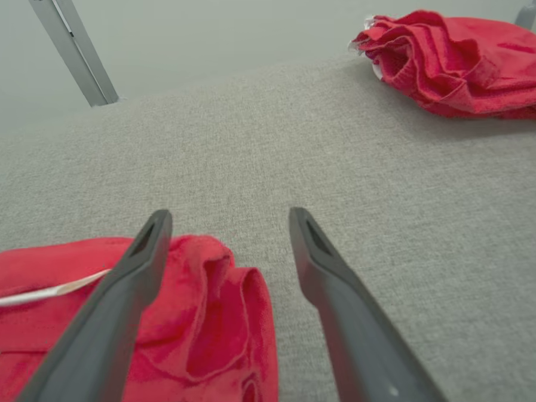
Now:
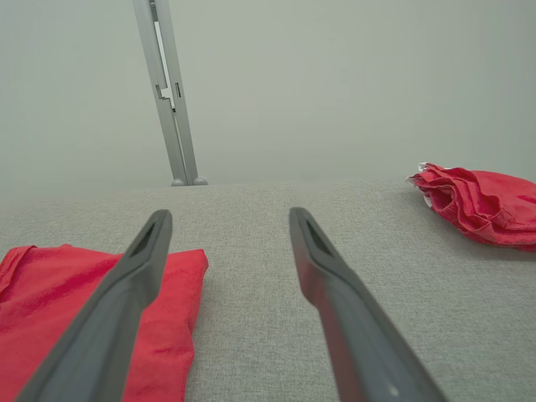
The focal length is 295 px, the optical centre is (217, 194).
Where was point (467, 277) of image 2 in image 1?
[431, 171]
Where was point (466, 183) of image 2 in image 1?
[429, 29]
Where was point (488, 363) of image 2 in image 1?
[465, 307]
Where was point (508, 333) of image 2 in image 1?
[494, 250]
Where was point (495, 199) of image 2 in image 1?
[471, 44]
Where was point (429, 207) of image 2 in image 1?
[380, 79]
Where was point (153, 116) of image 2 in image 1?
[37, 26]
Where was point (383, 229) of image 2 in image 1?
[317, 121]
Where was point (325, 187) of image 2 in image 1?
[249, 78]
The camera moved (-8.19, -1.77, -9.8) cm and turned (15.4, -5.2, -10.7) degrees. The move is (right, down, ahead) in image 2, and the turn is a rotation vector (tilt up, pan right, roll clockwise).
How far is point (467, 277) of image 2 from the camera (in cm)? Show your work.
Same point in image 1: (431, 171)
Lens distortion: too large to triangulate
Estimated depth ≈ 25.5 cm
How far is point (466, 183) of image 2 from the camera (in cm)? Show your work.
Same point in image 1: (429, 29)
Lens distortion: too large to triangulate
Estimated depth ≈ 29.8 cm
